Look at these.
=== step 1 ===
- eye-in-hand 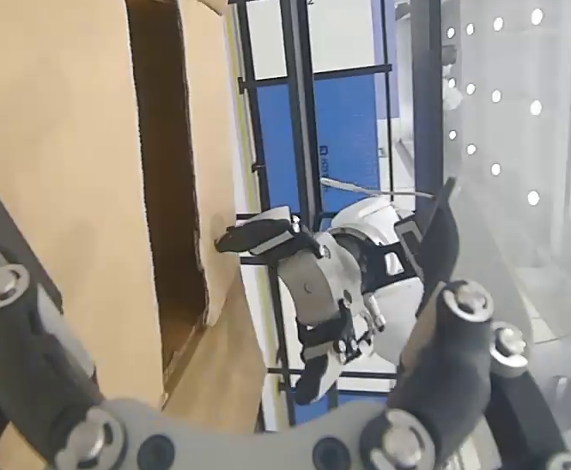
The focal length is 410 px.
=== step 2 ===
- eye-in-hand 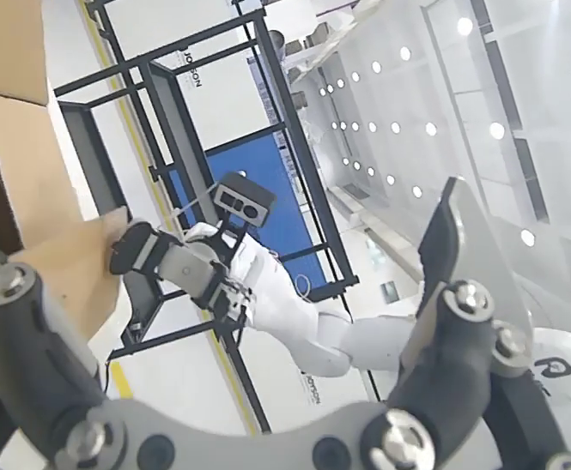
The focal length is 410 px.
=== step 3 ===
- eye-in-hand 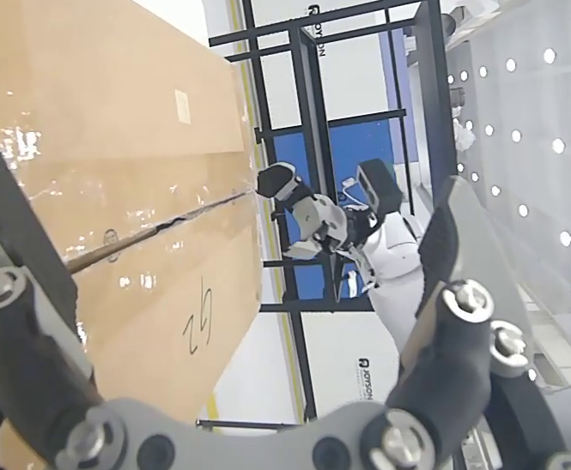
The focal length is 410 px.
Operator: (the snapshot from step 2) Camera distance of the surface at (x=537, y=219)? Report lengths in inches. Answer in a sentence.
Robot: In camera coordinates, the surface at (x=537, y=219) has a depth of 235.1 inches.
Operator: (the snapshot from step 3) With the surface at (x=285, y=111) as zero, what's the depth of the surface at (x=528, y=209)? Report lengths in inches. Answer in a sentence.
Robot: Measured from the camera, the surface at (x=528, y=209) sits behind the surface at (x=285, y=111) by 109.1 inches.
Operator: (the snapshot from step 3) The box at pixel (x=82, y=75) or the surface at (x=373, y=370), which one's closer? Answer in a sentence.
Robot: Between the surface at (x=373, y=370) and the box at pixel (x=82, y=75), the lens is nearest to the box at pixel (x=82, y=75).
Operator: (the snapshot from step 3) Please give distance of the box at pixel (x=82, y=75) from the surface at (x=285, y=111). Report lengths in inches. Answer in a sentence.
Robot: The distance from the box at pixel (x=82, y=75) to the surface at (x=285, y=111) is 125.6 inches.
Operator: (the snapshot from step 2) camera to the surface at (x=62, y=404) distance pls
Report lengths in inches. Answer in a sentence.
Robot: The surface at (x=62, y=404) has a depth from the camera of 2.5 inches.
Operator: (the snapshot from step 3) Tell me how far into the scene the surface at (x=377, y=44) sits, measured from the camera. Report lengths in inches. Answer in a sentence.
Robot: The distance from the camera to the surface at (x=377, y=44) is 113.8 inches.
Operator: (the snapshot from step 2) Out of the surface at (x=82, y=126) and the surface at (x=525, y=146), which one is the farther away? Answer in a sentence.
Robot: Comparing how far the surface at (x=82, y=126) and the surface at (x=525, y=146) are from the camera, the farther is the surface at (x=525, y=146).
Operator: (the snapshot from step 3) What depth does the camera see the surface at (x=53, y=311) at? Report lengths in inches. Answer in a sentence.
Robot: Along the camera's viewing axis, the surface at (x=53, y=311) is 3.1 inches out.
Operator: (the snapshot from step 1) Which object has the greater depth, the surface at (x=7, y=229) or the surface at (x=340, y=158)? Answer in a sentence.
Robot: Between the surface at (x=340, y=158) and the surface at (x=7, y=229), the one that lies farther from the camera is the surface at (x=340, y=158).
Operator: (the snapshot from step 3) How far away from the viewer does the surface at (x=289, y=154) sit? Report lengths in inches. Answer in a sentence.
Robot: The camera is separated from the surface at (x=289, y=154) by 127.5 inches.
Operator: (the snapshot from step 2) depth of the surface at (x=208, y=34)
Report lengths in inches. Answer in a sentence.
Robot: From the lens, the surface at (x=208, y=34) is about 39.5 inches away.
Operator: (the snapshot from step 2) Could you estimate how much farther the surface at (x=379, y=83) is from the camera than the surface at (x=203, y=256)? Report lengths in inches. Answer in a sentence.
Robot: The distance from the camera to the surface at (x=379, y=83) minus the distance to the surface at (x=203, y=256) comes out to 221.5 inches.
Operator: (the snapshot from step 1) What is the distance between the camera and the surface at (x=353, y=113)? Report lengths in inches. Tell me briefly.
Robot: The surface at (x=353, y=113) is at a depth of 121.2 inches.
